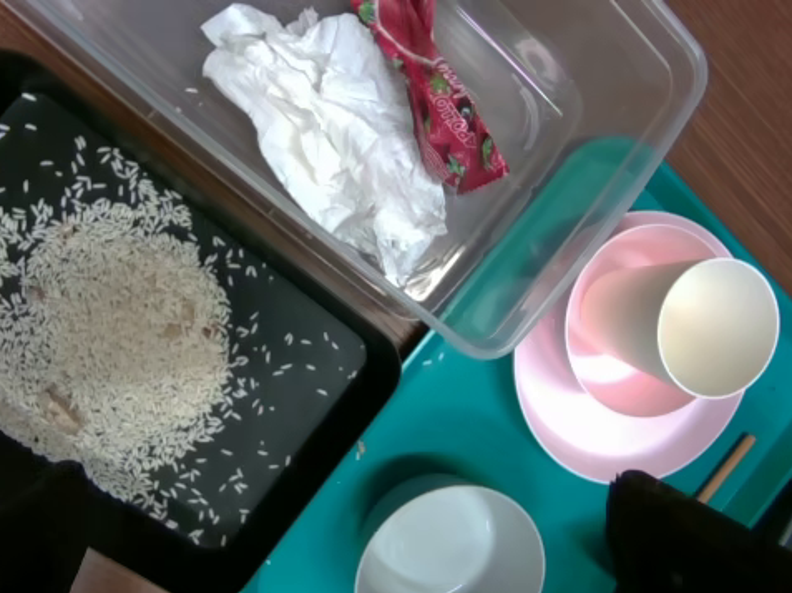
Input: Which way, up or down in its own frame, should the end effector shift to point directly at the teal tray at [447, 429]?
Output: In the gripper frame, pointing straight at the teal tray at [447, 429] requires the gripper to move down.
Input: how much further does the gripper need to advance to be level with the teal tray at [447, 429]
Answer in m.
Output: Close to 0.215 m.
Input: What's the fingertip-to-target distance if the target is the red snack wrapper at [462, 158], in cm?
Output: Around 23.0 cm to the red snack wrapper at [462, 158].
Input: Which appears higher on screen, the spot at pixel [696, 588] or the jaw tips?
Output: The jaw tips are higher in the shot.
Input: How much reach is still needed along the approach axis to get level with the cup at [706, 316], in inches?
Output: 7.8 in more.
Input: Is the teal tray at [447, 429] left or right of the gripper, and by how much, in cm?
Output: For the teal tray at [447, 429]: 6.4 cm to the right.
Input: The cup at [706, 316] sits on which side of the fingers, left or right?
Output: Hmm, right.
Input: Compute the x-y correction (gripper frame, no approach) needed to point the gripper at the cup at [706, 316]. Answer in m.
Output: The in-plane displacement from the gripper axis to the cup at [706, 316] amounts to 0.201 m to the right and 0.070 m down.
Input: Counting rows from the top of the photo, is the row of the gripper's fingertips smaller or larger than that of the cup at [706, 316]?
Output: The row number is larger for the gripper's fingertips.
